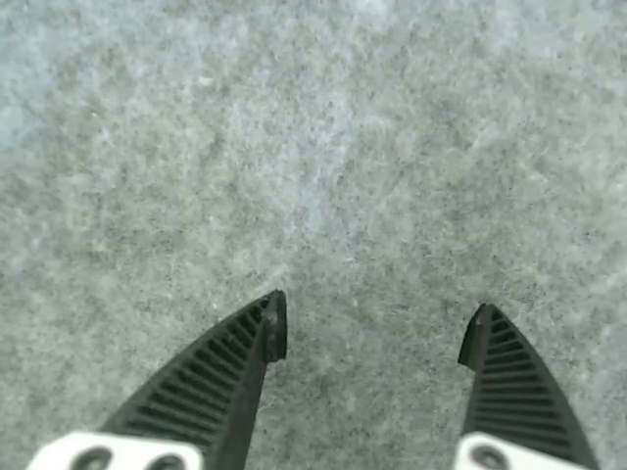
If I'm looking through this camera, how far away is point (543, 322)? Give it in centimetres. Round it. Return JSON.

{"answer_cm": 15}

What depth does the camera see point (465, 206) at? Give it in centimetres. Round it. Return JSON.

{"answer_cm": 15}

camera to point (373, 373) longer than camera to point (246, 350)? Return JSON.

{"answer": true}

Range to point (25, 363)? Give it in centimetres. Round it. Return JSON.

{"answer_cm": 12}

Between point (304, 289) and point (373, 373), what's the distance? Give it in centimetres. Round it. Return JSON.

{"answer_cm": 3}

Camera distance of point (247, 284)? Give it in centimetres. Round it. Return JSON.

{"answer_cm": 13}

